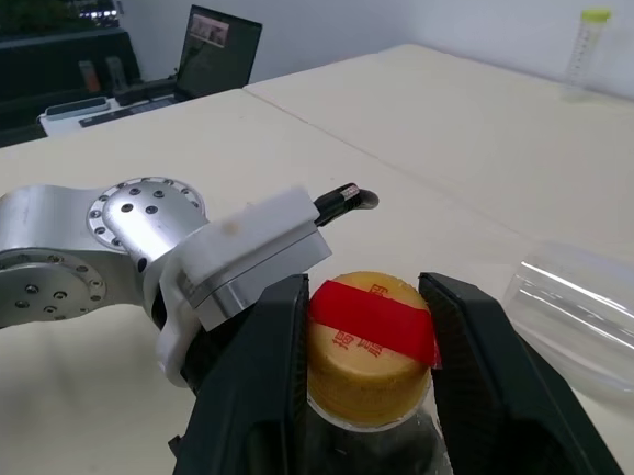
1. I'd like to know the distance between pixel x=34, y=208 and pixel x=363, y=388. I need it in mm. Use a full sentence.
The segment joining pixel x=34, y=208 and pixel x=363, y=388 has a length of 178 millimeters.
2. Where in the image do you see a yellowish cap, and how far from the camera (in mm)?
x=369, y=357, 82 millimeters
